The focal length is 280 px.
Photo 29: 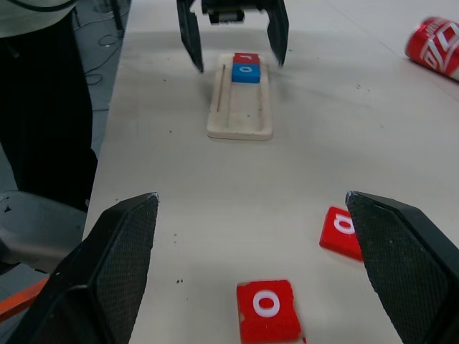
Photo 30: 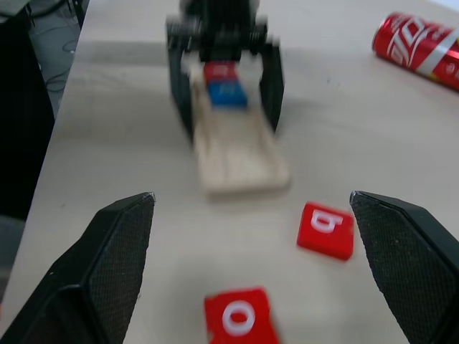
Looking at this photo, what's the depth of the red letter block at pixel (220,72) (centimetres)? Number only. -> 25.9
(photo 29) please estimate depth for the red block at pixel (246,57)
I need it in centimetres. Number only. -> 34.1
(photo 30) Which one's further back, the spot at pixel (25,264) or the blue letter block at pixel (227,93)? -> blue letter block at pixel (227,93)
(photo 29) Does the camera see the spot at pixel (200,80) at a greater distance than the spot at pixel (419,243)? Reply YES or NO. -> YES
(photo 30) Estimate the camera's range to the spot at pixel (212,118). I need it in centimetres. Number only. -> 23.2
